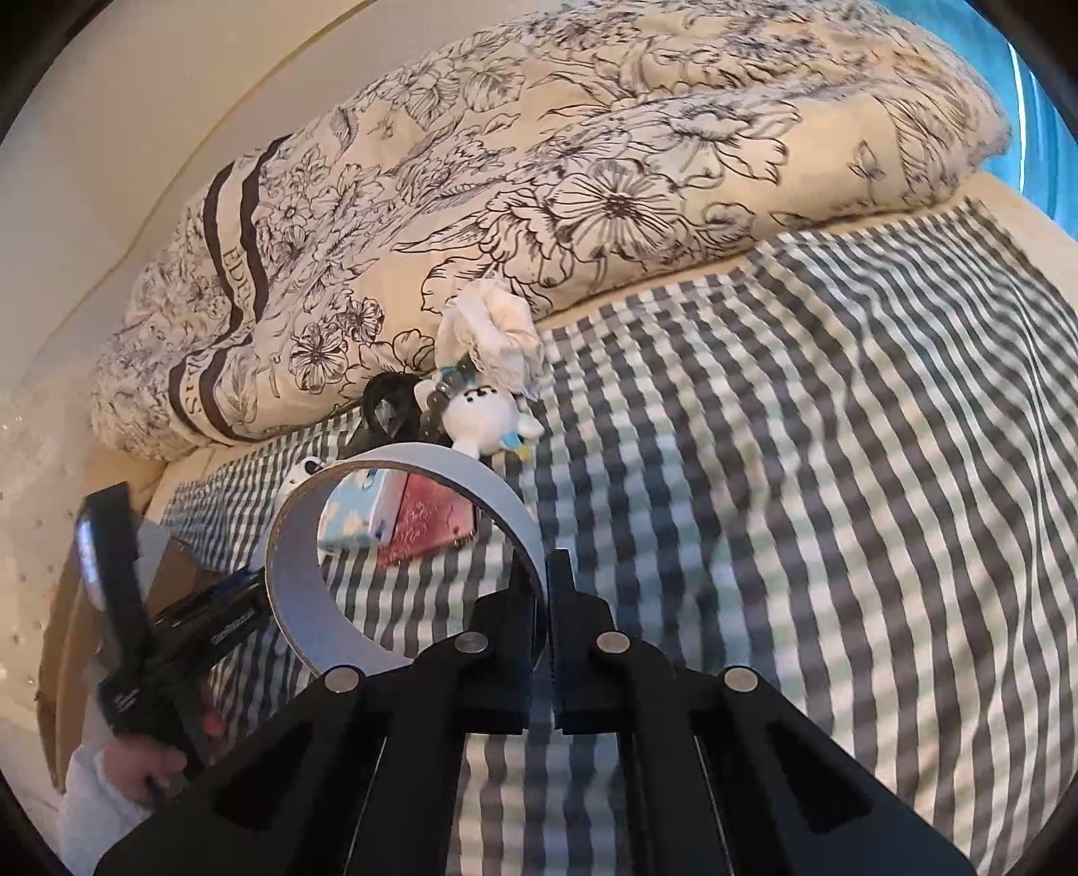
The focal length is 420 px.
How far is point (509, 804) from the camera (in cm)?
12.2
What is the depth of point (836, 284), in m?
0.17
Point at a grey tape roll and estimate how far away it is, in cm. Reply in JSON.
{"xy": [320, 634], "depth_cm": 12.6}
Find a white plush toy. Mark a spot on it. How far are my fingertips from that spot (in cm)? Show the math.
Where the fingertips would meet: at (542, 567), depth ≈ 12.9 cm
White plush toy: at (484, 421), depth ≈ 22.0 cm
Forward = object depth - fingertip depth = 22.0 - 12.9 = 9.1 cm
Right of the fingertips ≈ -3.0 cm
Down from the fingertips ≈ -5.3 cm
Straight-line distance = √(forward² + right² + down²) = √(9.1² + (-3.0)² + (-5.3)²) = 10.9 cm
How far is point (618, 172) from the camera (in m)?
0.23
